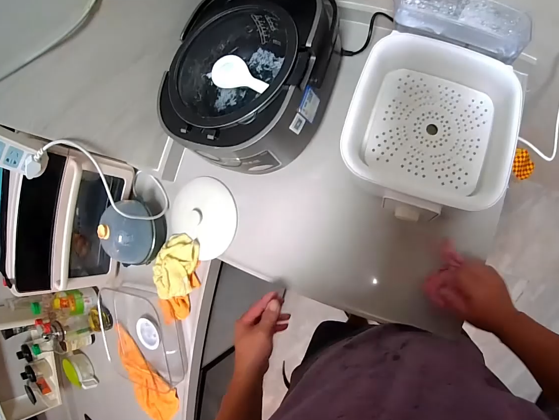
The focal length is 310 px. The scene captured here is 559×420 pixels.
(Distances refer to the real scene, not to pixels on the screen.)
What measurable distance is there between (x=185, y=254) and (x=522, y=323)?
2.084 feet

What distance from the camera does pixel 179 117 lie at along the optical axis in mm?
467

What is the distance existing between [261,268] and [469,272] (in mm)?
389

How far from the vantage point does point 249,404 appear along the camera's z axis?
434mm

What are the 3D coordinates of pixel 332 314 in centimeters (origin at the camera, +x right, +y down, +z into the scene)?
(21.7, 46.3, 129.7)

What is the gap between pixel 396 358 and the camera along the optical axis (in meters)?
0.31

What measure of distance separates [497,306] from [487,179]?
7.70 inches

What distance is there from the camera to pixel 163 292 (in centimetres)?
61.5

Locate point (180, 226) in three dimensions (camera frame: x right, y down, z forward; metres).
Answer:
(-0.228, 0.037, 0.671)

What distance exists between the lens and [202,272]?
0.66 m

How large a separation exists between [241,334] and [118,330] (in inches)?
18.45

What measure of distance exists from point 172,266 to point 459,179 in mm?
579

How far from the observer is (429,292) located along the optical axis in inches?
17.85

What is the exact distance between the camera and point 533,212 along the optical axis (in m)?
1.02

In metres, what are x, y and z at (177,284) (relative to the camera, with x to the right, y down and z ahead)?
(-0.225, 0.156, 0.620)

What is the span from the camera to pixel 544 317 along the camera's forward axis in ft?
3.17

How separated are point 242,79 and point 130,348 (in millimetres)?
735

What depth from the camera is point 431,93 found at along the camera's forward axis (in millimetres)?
435
